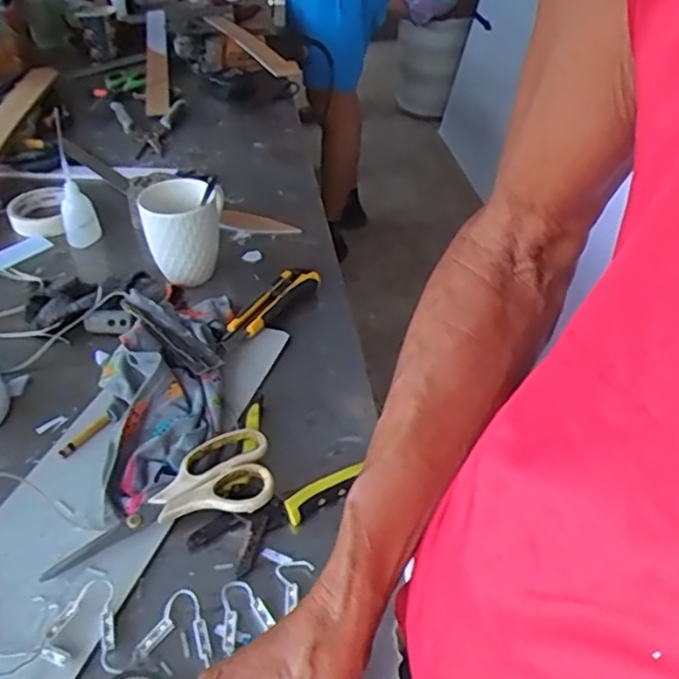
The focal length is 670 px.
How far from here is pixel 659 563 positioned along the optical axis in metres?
0.21

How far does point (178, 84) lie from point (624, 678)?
126.9 centimetres

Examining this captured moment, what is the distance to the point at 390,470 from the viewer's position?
1.211ft

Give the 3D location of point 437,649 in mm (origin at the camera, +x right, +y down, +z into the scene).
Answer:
(42, 131, 282)

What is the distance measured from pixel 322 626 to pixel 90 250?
2.071 feet

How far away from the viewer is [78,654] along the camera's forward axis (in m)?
0.44

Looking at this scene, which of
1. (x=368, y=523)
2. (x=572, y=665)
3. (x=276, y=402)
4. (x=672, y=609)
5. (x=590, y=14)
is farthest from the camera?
(x=276, y=402)

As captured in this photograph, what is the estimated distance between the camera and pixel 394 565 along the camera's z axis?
359 millimetres

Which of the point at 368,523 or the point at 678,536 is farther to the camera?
the point at 368,523

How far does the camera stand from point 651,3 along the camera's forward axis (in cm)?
22.3

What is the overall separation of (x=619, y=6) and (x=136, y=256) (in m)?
0.68

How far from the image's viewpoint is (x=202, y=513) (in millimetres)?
518

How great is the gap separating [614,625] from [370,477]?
172 millimetres

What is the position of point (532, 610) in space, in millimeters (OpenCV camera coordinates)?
(68, 96, 236)

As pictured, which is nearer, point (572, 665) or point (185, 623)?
point (572, 665)

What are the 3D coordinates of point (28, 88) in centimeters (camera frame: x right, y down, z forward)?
(-52.4, -42.2, 112.2)

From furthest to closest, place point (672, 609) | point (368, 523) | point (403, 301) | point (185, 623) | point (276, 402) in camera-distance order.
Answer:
1. point (403, 301)
2. point (276, 402)
3. point (185, 623)
4. point (368, 523)
5. point (672, 609)

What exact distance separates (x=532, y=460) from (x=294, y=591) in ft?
0.90

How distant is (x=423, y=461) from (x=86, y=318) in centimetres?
44.4

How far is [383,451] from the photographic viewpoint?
37.1cm

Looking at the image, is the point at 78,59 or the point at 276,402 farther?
the point at 78,59

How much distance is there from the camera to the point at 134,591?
1.570 feet

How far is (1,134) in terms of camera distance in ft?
3.27
